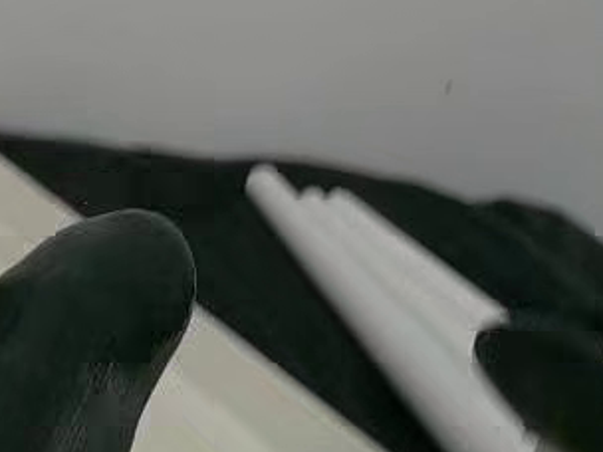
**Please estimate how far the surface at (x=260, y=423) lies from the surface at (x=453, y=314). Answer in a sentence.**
The segment joining the surface at (x=260, y=423) and the surface at (x=453, y=314) has a length of 16.8 cm.

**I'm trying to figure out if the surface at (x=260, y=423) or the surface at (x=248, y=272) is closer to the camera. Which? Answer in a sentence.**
Between the surface at (x=260, y=423) and the surface at (x=248, y=272), the one that comes first in depth is the surface at (x=260, y=423).

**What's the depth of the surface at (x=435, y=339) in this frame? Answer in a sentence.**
Looking through the camera, the surface at (x=435, y=339) is about 40.4 cm away.

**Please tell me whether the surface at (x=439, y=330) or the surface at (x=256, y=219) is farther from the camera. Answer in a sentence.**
Between the surface at (x=439, y=330) and the surface at (x=256, y=219), the one lying at greater depth is the surface at (x=256, y=219).

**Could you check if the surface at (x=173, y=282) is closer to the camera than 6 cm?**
no

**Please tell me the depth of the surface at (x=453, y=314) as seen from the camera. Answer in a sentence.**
The z-distance from the camera to the surface at (x=453, y=314) is 43.4 cm.

